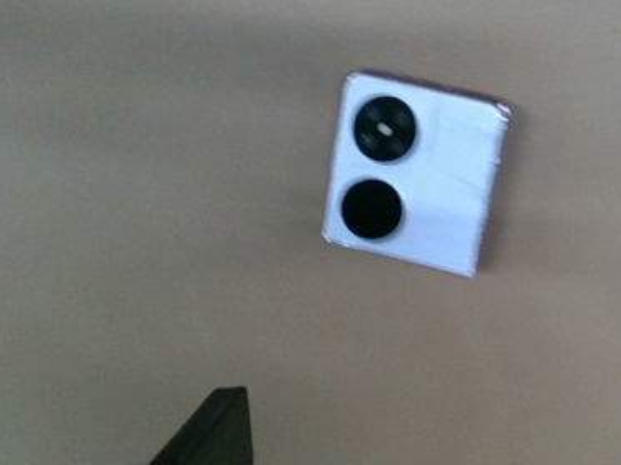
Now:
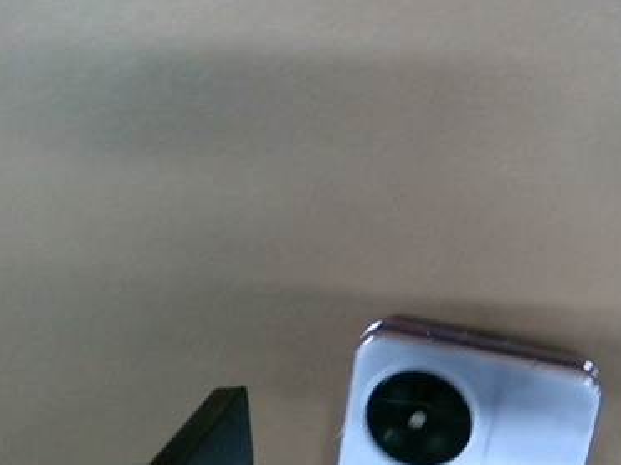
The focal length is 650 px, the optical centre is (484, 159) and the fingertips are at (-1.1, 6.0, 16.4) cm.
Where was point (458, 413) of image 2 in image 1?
[411, 125]
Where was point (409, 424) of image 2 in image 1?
[380, 132]
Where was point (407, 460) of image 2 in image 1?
[378, 158]
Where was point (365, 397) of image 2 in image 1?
[351, 113]
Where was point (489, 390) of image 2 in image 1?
[432, 112]
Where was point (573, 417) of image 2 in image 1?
[486, 132]
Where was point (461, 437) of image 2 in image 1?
[413, 143]
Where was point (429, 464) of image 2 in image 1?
[392, 160]
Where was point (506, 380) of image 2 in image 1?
[443, 106]
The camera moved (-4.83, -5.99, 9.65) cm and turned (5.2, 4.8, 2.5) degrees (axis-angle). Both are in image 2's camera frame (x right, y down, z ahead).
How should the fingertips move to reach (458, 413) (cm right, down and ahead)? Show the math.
In image 1: (411, 125)
Lens distortion: small
Without the rotation = (411, 125) rotated by (-5.2, -4.8, -2.5) degrees = (355, 188)
Parallax in y = 188 − 413 = -225 px
Pixels from centre = 188 − 159 = 29 px
Depth = (focal length × move down − pixels from centre × move ahead) ÷ parallax = (650 × (-5.99) − 29 × 9.65) ÷ (-225) = (-3893.5 − 279.85) ÷ (-225) = -4173.35 ÷ (-225) = 18.5 cm
Right of the camera = (x − centre x) × depth ÷ focal length = (458 − 484) × 18.5 ÷ 650 = -0.7 cm
Down from the camera = (y − centre y) × depth ÷ focal length = (413 − 159) × 18.5 ÷ 650 = 7.2 cm
From the fingertips = (right, down, depth) − fingertips = (-0.7, 7.2, 18.5) − (-1.1, 6.0, 16.4) = (0.4, 1.2, 2.1) cm
Is that point where the fingertips would close? no
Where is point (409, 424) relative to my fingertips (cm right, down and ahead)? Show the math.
In image 1: (380, 132)
Lens distortion: small
Without the rotation = (380, 132) rotated by (-5.2, -4.8, -2.5) degrees = (323, 197)
Parallax in y = 197 − 424 = -227 px
Pixels from centre = 197 − 159 = 38 px
Depth = (focal length × move down − pixels from centre × move ahead) ÷ parallax = (650 × (-5.99) − 38 × 9.65) ÷ (-227) = (-3893.5 − 366.7) ÷ (-227) = -4260.2 ÷ (-227) = 18.8 cm
Right of the camera = (x − centre x) × depth ÷ focal length = (409 − 484) × 18.8 ÷ 650 = -2.2 cm
Down from the camera = (y − centre y) × depth ÷ focal length = (424 − 159) × 18.8 ÷ 650 = 7.7 cm
From the fingertips = (right, down, depth) − fingertips = (-2.2, 7.7, 18.8) − (-1.1, 6.0, 16.4) = (-1.1, 1.7, 2.4) cm
Is that point where the fingertips would close? no
